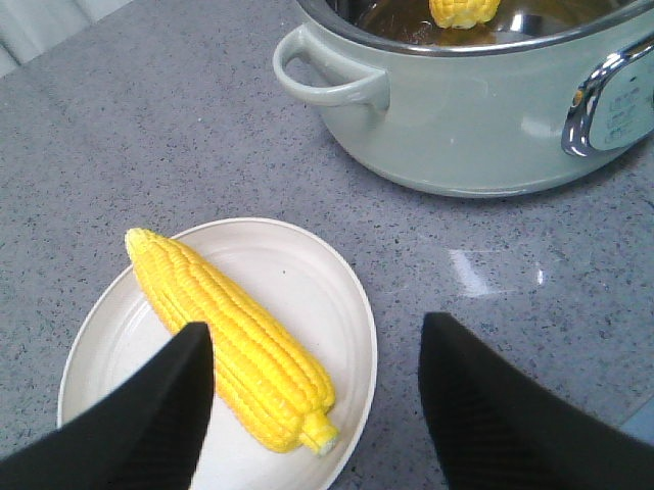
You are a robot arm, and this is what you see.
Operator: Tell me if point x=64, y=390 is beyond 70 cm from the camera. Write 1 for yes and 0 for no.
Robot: 0
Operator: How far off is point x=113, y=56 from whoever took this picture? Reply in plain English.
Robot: Point x=113, y=56 is at a depth of 55.8 cm.
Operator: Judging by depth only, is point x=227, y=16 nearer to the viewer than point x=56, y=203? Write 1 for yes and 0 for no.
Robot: 0
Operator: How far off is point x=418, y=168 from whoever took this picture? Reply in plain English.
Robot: By my estimate, point x=418, y=168 is 32.2 cm from the camera.
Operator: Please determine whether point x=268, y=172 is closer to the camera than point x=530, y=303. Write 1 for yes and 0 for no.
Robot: 0
